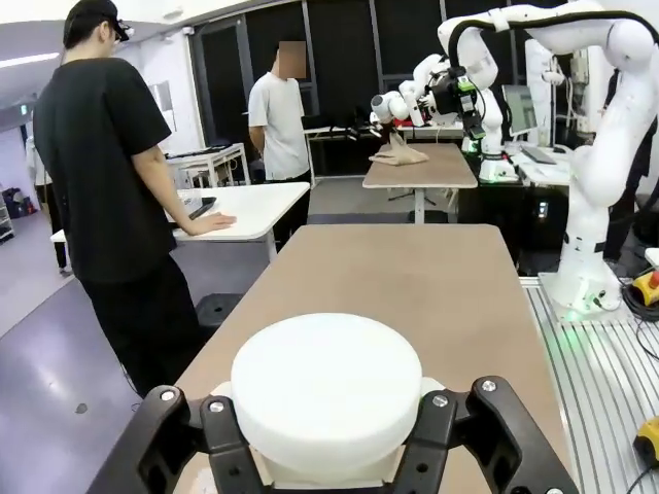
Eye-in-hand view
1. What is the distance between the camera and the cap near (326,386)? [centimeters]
9.9 cm
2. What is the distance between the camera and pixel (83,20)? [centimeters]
78.7 cm
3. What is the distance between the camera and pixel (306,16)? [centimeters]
418.1 cm
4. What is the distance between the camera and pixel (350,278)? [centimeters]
83.3 cm
